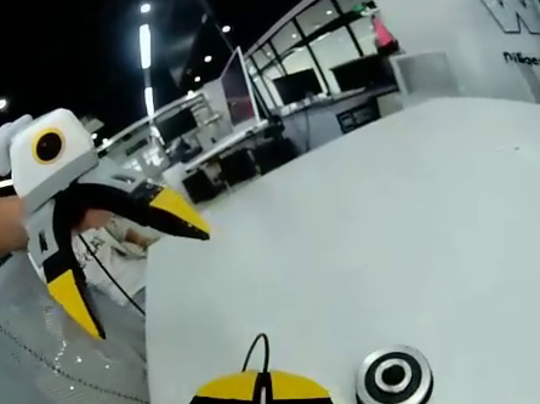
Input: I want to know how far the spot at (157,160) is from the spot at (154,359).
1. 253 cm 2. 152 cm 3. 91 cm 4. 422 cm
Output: 4
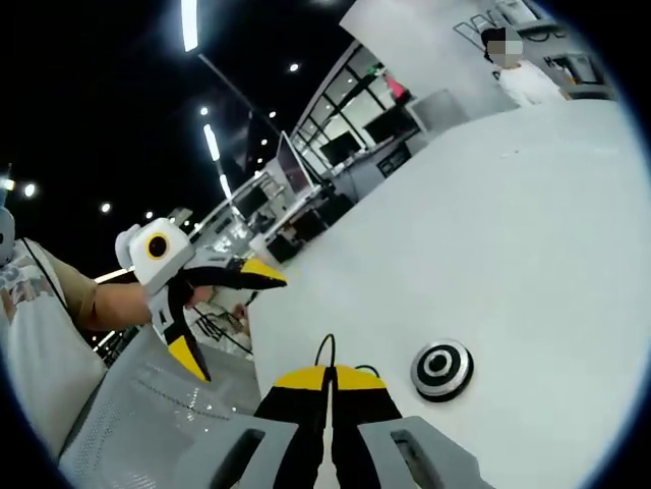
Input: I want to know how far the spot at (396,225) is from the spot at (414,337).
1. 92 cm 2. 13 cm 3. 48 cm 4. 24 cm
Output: 4
